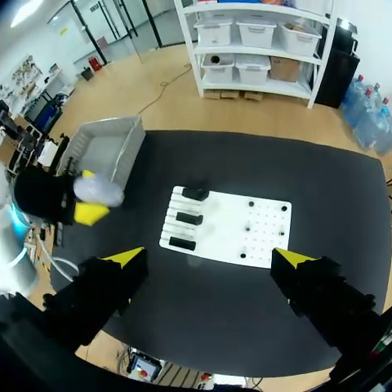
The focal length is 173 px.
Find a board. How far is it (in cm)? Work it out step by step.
Pixel: (263, 221)
Edge pixels: (221, 261), (230, 193)
Apparent span = sqrt((230 - 221)**2 + (261 - 193)**2) = 69 px
Physical span ~ 15.8 cm
Depth = focal length * physical span / apparent span = 173 * 15.8 / 69 = 39.6 cm
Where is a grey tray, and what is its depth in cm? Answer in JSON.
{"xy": [110, 147], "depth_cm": 53.9}
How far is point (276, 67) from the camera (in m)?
1.245
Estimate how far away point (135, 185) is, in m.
0.463
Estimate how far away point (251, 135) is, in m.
0.479
